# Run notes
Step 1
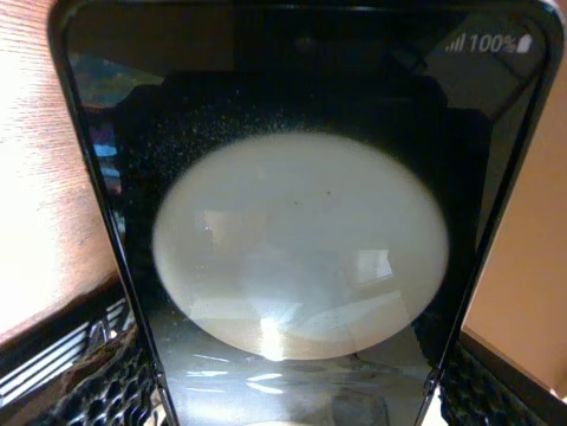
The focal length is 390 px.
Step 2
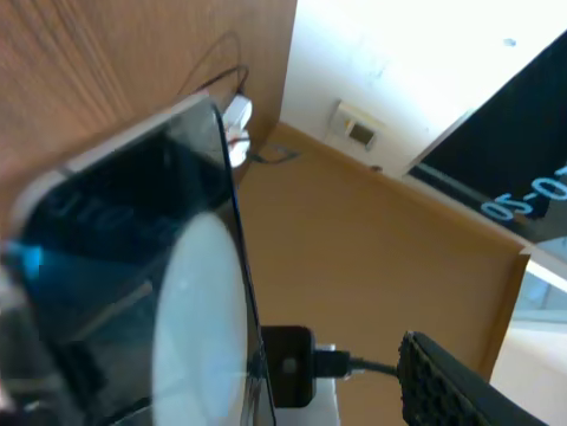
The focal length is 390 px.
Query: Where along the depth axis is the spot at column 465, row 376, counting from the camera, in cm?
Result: 6.8 cm
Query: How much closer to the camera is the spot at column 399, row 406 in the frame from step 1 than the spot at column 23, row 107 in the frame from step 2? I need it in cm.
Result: 15.8 cm
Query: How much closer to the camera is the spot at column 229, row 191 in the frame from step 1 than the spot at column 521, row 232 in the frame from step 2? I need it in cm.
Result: 97.5 cm
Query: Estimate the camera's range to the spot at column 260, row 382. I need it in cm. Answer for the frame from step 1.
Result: 9.9 cm
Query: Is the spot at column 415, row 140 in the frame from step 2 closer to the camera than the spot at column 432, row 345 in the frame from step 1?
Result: nope
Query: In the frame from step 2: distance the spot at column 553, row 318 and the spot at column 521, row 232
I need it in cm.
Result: 78.6 cm
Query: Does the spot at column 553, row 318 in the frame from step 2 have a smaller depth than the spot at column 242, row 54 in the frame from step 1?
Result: nope
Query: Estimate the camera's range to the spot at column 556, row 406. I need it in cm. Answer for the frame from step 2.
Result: 205.7 cm
